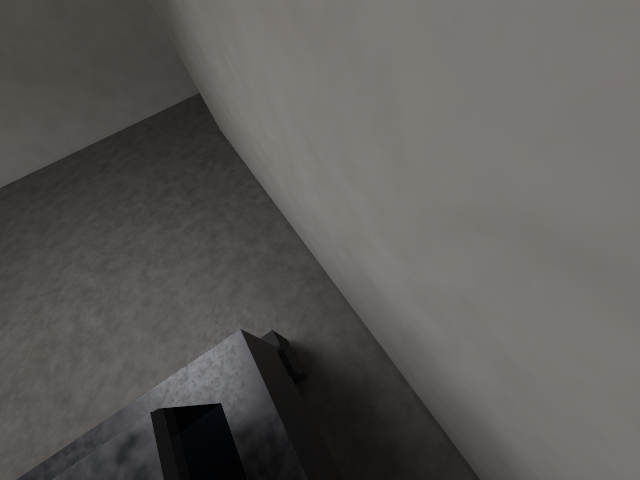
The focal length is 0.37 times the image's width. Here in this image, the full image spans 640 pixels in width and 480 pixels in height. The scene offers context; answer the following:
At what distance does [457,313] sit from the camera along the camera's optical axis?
78.5 centimetres

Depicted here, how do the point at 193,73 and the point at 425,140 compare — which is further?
the point at 193,73

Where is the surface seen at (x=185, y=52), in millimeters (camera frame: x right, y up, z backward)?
(-1542, 2149, -2905)

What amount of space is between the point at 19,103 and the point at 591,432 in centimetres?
730.5

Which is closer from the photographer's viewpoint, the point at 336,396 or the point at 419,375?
the point at 419,375

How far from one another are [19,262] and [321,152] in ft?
17.501

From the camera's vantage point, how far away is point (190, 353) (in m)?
2.724

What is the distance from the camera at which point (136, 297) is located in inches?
125.17

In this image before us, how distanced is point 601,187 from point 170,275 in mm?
3769

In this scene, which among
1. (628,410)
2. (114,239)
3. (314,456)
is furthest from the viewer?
(114,239)

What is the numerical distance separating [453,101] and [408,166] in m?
0.194

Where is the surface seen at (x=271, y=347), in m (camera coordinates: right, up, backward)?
(-0.389, -0.862, -2.033)

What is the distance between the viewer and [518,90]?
32.2cm

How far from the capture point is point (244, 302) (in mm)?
2928

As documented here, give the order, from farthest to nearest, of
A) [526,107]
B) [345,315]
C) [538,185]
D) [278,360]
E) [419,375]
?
[345,315], [278,360], [419,375], [538,185], [526,107]

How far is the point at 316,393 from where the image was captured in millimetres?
2361

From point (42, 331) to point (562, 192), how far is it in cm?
483.3

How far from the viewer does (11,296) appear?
3.487 meters

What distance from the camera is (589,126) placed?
11.16 inches

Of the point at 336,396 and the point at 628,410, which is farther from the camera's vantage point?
the point at 336,396

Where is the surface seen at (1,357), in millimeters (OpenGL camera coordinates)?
(-3817, -1408, -3038)

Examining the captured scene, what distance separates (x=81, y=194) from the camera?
4.398 meters

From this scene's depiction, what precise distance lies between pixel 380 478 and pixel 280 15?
9.471 feet
